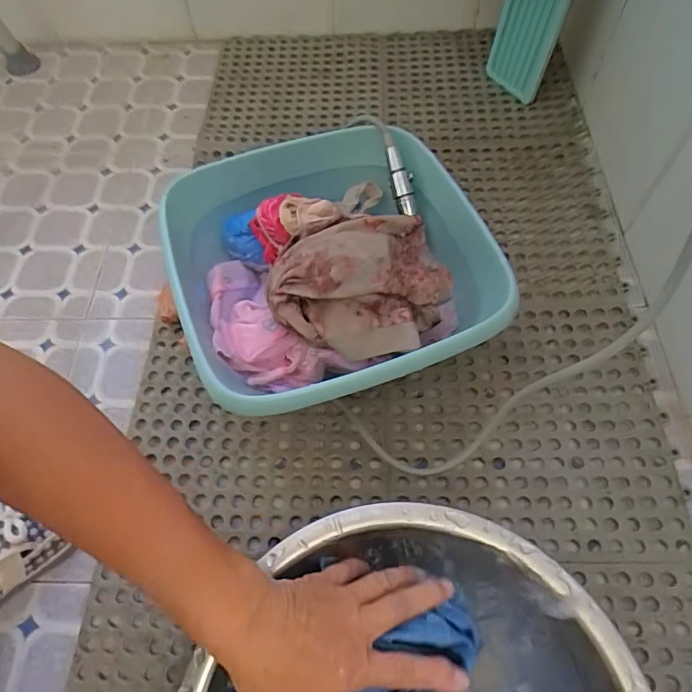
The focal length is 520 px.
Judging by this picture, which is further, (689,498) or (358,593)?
(689,498)

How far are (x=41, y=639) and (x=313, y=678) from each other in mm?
304

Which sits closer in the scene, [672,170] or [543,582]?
[543,582]

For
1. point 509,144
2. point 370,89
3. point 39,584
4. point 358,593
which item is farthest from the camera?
point 370,89

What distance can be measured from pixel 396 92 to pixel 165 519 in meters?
0.799

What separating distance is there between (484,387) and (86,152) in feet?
2.337

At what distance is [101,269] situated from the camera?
0.694 meters

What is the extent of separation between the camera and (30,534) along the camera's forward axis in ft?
1.547

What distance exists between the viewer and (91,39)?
3.433ft

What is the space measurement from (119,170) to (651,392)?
2.633 feet

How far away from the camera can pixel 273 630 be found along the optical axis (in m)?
0.331

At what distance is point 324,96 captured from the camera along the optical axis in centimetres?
87.3

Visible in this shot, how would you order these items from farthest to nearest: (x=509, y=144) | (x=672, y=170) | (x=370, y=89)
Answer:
(x=370, y=89), (x=509, y=144), (x=672, y=170)

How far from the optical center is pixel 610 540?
49.3 cm

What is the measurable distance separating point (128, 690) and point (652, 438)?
0.556m

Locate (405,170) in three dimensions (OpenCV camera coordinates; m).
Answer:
(0.071, -0.208, 0.612)

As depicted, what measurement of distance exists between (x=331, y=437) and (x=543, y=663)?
27.5 centimetres

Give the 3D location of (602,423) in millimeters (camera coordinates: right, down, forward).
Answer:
(274, 83, 551)

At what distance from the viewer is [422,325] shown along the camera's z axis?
50.5 centimetres

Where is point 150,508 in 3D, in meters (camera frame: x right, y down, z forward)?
(-0.116, 0.097, 0.307)

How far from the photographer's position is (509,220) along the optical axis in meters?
0.712

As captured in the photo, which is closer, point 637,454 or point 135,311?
point 637,454

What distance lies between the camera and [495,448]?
0.541 m
